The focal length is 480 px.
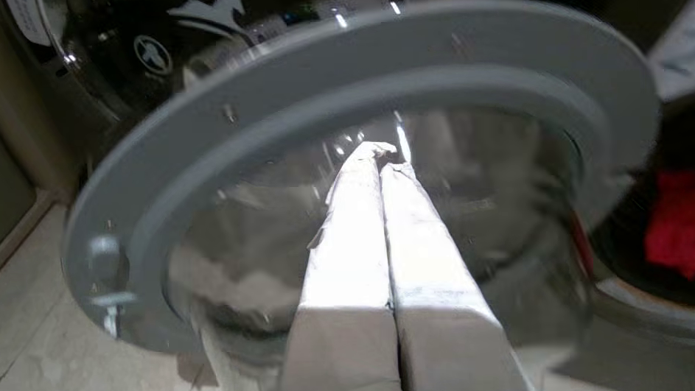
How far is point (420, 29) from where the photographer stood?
0.264 metres

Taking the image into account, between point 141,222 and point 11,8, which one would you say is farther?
point 11,8

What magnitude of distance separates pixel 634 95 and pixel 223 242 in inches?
12.86

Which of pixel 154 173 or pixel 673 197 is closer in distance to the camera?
pixel 154 173

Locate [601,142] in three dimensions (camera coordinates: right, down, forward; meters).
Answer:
(0.208, -0.044, 0.404)

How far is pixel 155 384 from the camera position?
3.055ft

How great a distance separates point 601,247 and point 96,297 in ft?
2.218

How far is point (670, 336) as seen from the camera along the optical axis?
80.1cm

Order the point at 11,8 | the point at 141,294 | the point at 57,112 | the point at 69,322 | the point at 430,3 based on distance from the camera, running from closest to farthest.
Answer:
the point at 430,3 < the point at 141,294 < the point at 11,8 < the point at 57,112 < the point at 69,322

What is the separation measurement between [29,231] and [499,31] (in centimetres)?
112.9

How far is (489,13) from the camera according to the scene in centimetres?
26.7

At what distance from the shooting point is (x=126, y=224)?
0.325 meters

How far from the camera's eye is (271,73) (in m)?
0.260

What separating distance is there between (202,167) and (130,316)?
7.20 inches

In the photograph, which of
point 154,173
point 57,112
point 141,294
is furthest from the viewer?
point 57,112

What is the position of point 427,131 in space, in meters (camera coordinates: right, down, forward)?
(0.051, -0.042, 0.315)

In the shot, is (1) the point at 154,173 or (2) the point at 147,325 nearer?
(1) the point at 154,173

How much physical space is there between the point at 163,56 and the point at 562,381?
1.001 metres

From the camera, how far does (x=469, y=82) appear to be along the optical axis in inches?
11.81

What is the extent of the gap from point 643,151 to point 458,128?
0.749 ft

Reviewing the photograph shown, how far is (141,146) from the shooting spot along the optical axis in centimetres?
27.7

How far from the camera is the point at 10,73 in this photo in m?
0.742

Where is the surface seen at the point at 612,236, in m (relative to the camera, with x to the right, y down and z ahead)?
(0.424, 0.066, 0.785)
